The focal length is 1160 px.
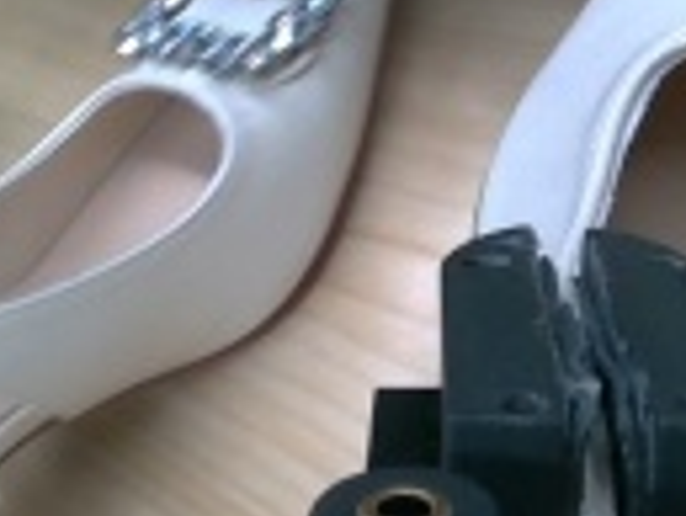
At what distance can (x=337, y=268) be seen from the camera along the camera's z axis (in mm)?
277

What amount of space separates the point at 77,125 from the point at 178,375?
65 mm

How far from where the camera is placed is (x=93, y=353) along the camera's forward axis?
247 mm

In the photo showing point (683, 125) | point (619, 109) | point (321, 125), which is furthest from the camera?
point (321, 125)

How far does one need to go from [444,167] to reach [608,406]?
0.624 feet

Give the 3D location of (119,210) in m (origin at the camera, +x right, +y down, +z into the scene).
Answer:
(-0.056, -0.012, 0.306)

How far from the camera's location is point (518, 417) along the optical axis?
3.04 inches

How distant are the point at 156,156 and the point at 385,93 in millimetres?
61

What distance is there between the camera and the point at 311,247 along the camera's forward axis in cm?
26.9

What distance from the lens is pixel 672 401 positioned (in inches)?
3.03

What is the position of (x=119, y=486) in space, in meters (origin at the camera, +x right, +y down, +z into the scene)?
(-0.052, 0.054, 0.281)

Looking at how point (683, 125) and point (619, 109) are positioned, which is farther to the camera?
point (683, 125)

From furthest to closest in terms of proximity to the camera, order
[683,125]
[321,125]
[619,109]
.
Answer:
[321,125] → [683,125] → [619,109]

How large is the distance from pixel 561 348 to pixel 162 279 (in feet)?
0.55

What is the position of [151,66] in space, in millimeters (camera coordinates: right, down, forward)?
(-43, -44, 274)

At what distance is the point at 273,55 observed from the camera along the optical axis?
25.6cm

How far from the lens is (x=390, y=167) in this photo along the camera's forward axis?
0.927 feet

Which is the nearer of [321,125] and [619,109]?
[619,109]

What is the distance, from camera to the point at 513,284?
9.6cm

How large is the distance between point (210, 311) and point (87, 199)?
64 millimetres

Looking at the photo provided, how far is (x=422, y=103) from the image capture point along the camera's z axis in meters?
0.29

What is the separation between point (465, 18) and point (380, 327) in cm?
8.6
